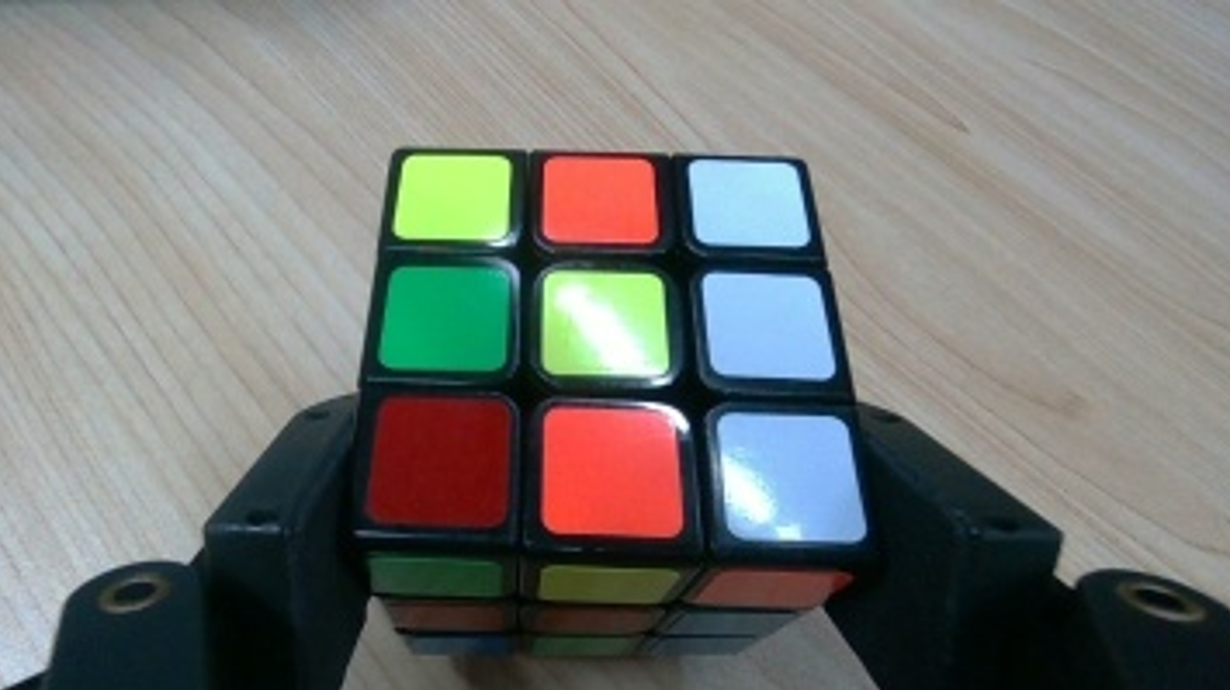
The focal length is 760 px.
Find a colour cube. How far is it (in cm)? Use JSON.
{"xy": [611, 507], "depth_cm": 6.8}
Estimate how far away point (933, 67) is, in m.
0.23
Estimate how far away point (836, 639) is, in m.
0.14
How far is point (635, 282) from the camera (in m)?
0.08
